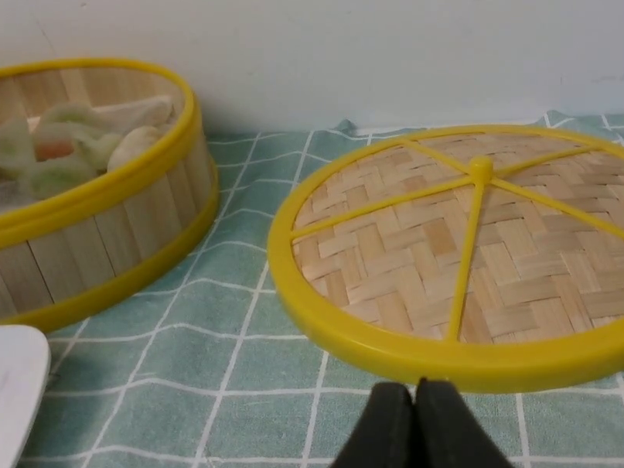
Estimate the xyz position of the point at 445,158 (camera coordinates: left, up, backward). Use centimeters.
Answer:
(-8.5, 4.8, -44.2)

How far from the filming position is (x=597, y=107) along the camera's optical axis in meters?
0.54

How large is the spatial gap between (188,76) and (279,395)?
33.2 centimetres

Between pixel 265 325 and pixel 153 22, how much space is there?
293 mm

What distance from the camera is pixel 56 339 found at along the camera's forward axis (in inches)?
15.64

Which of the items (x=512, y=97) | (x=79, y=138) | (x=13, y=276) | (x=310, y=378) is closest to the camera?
(x=310, y=378)

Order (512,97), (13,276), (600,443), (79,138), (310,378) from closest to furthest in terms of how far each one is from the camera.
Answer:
1. (600,443)
2. (310,378)
3. (13,276)
4. (79,138)
5. (512,97)

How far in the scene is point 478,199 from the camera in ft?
1.28

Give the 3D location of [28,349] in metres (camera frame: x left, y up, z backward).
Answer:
(0.135, -0.056, -0.354)

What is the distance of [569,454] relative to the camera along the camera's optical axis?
26.8 cm

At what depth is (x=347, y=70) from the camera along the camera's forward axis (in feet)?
1.82

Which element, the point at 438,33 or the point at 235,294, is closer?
the point at 235,294

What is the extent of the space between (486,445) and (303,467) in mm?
213

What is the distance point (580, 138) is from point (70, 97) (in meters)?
0.38

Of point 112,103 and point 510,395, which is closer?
point 510,395

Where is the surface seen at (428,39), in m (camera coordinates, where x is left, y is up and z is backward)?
(-0.088, 0.148, -0.529)

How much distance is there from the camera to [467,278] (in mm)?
337

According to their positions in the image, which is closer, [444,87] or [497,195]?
[497,195]

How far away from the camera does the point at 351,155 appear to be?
486 millimetres

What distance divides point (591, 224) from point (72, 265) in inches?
10.94

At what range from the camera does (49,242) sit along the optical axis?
0.38 metres

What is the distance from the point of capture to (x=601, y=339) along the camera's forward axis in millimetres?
294

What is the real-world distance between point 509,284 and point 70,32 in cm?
41.1
